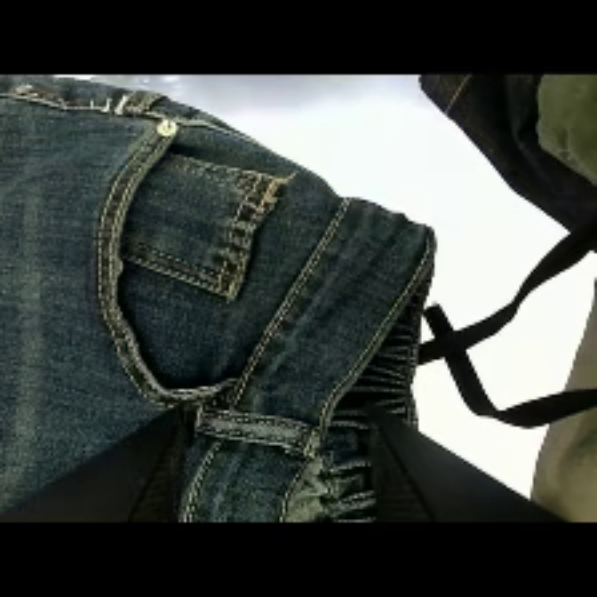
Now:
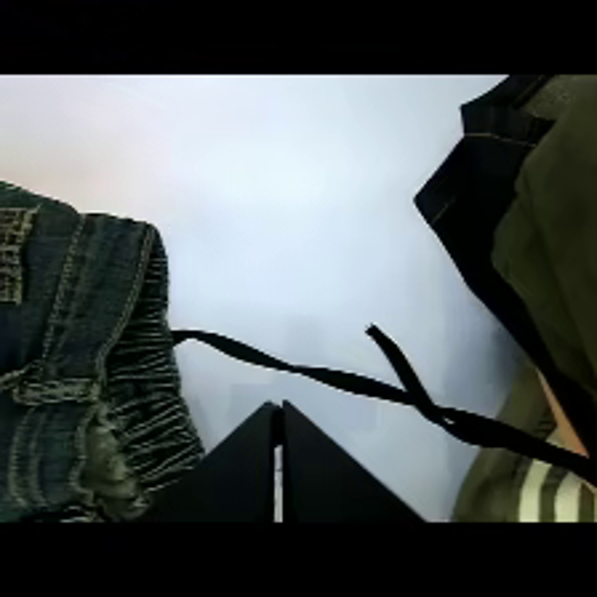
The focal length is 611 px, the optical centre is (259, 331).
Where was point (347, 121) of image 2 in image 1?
out of view
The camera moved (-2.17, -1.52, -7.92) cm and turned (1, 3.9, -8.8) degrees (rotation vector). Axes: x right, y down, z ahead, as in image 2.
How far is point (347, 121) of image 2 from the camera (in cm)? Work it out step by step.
In image 1: out of view, so can't triangulate
Depth by eye ≈ 34.2 cm
